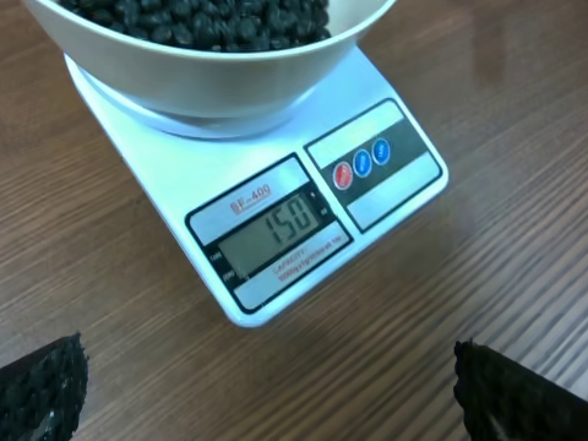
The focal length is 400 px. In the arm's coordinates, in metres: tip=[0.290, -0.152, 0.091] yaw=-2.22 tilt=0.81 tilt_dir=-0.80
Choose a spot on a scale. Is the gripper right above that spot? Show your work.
Scale: at (254, 195)
Where the gripper would land: (244, 362)
Gap right in the image ≈ -0.001 m
Gap up in the image ≈ 0.079 m
Image right, in the arm's axes = (cos(yaw), sin(yaw)) = (cos(-2.22), sin(-2.22)) = (-0.605, -0.797)
Image up, in the arm's axes = (-sin(yaw), cos(yaw)) = (0.797, -0.605)
Move = gap right · image right + gap up · image up = -0.001 · (-0.605, -0.797) + 0.079 · (0.797, -0.605) = (0.064, -0.047) m
Goal = tip + move = (0.290, -0.152) + (0.064, -0.047) = (0.354, -0.199) m
Distance to move = √(0.064² + (-0.047)²) = 0.079 m
Lined up (within 0.02 m)? 0.079 ≥ 0.02, so no
